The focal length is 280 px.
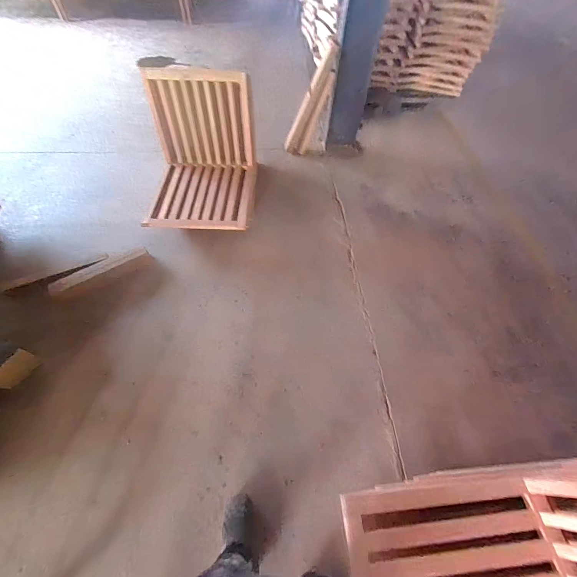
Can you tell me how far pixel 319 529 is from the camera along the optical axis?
3.594ft

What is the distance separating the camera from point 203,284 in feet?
5.402

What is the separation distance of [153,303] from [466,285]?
5.957 feet

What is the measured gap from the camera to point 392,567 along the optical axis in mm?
753

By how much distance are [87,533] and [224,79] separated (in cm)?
206.5

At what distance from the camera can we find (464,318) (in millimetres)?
1563

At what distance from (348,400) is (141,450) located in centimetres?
94.7

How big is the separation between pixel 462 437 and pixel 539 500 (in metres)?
0.440

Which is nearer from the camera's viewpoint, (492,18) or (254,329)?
(254,329)

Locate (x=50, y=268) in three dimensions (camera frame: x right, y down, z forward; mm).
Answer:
(-1358, -113, 1606)

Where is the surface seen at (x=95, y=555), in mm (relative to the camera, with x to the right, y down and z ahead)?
(-697, 965, 1015)

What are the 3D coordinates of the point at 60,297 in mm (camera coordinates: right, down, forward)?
(-1246, 52, 1538)

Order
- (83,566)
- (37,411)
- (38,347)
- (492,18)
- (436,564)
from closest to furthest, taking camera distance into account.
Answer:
(436,564)
(83,566)
(37,411)
(38,347)
(492,18)

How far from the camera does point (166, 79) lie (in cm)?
141.3

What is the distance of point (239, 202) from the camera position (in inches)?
66.95

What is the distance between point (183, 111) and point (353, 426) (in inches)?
72.67

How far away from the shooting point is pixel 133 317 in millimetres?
1643

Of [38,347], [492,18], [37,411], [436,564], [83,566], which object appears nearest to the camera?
[436,564]

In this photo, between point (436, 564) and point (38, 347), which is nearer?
point (436, 564)

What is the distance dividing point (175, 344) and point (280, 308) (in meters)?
0.601

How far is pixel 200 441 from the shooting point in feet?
4.039

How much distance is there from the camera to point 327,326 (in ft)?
5.094

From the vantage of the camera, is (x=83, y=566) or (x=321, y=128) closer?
(x=83, y=566)
